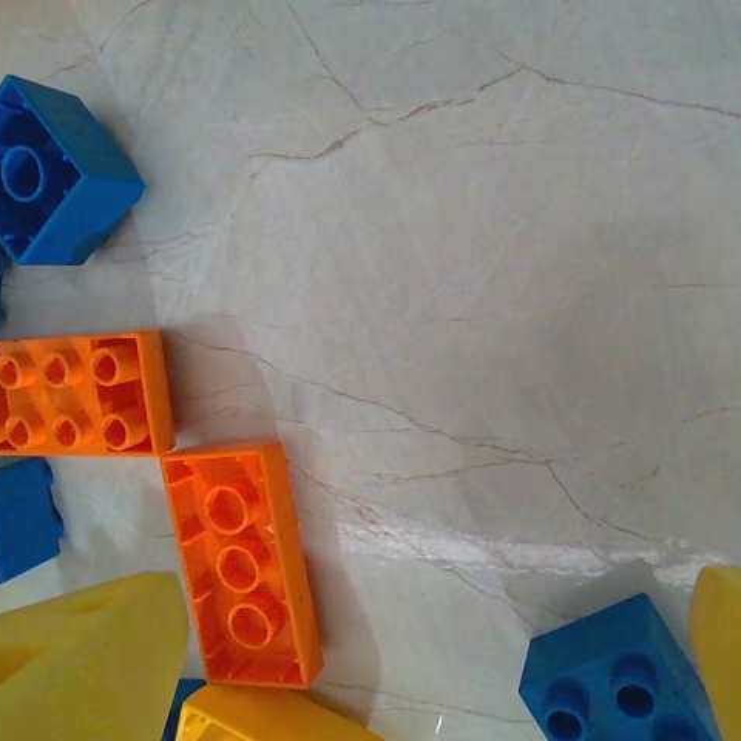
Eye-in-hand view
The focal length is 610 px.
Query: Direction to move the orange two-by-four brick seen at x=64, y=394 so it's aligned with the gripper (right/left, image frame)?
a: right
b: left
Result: a: right
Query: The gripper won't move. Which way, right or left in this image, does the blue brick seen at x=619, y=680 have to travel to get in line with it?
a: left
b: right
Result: a: left
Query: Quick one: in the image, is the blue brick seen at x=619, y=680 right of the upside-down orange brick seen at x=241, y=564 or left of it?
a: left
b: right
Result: b: right
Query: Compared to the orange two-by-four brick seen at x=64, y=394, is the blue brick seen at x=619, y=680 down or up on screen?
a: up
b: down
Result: b: down
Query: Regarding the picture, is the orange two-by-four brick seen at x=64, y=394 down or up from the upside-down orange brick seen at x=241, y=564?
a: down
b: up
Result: b: up
